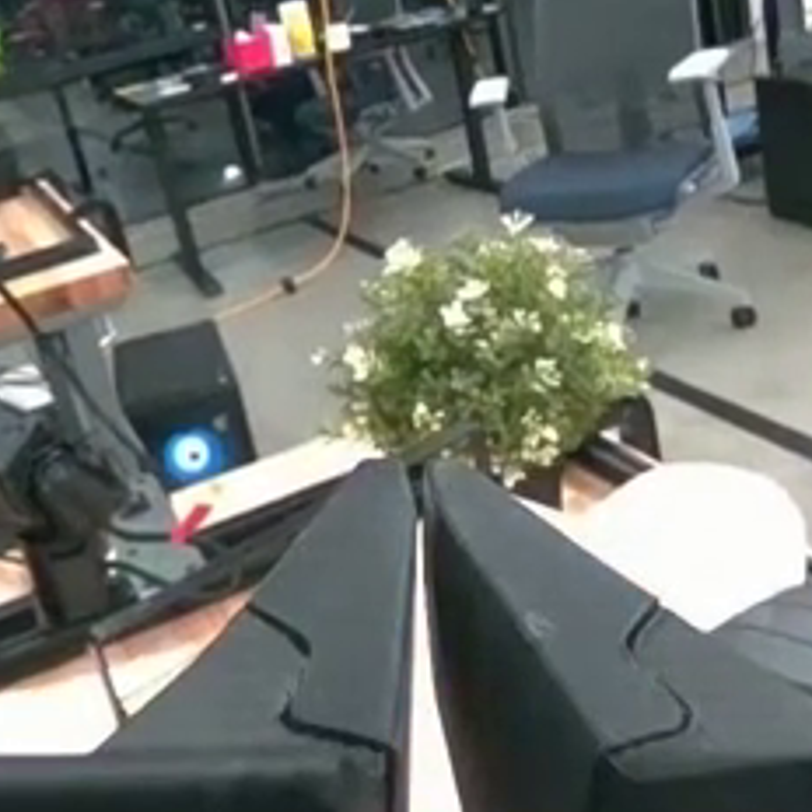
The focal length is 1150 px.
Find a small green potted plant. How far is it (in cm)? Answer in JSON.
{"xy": [484, 369], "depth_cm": 63.5}
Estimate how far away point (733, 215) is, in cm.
390.1
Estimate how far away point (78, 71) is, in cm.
458.7
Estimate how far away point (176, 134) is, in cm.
472.2
